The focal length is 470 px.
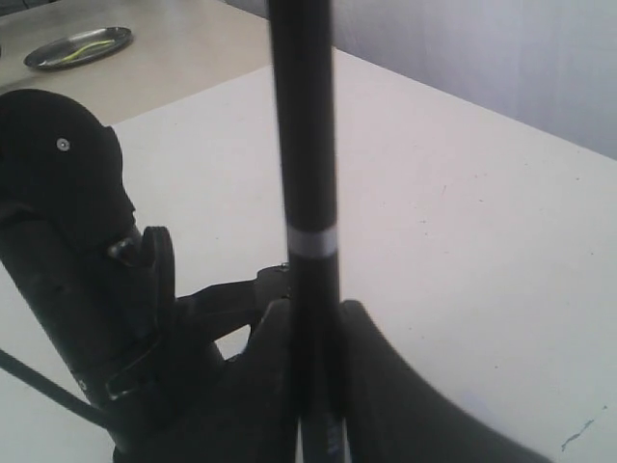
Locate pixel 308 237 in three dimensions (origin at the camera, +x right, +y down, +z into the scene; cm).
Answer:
(0.0, 0.5, 8.5)

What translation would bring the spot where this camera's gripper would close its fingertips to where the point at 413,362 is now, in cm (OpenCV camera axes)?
(7.5, 7.7, 22.5)

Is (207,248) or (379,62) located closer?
(207,248)

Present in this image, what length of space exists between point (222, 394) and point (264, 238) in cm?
40.6

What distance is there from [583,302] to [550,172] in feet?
0.568

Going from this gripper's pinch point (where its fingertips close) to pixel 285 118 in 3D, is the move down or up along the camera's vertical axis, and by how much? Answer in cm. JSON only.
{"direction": "up", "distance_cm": 4.9}

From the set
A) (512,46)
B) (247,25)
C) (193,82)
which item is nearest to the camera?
(512,46)

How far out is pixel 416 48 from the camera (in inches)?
32.64

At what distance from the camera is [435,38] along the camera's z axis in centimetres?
77.6

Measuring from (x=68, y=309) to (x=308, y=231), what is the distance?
173 mm

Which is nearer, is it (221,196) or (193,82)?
(221,196)

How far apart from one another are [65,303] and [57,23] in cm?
154.2

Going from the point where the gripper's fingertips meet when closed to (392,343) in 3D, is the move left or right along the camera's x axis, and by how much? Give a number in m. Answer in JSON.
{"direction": "right", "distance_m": 0.063}

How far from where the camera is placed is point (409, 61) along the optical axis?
2.830 ft

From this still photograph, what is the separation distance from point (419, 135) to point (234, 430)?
558 mm

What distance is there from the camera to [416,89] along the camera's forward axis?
0.693 metres

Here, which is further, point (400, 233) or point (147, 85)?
point (147, 85)

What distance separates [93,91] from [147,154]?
14.33 inches

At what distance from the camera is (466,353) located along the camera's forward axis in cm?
34.4

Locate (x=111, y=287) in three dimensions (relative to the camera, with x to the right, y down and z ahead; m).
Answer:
(-0.089, 0.036, 0.217)

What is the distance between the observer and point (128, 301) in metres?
0.220

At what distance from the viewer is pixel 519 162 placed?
0.512 m

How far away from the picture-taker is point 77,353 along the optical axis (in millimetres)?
219

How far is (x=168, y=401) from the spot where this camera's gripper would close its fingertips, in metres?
0.139

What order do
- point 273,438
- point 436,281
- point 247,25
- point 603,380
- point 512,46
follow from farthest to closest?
point 247,25
point 512,46
point 436,281
point 603,380
point 273,438

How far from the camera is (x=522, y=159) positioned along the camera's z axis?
51.4cm

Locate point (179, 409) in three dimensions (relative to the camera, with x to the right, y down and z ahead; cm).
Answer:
(-6.1, 9.6, 22.9)
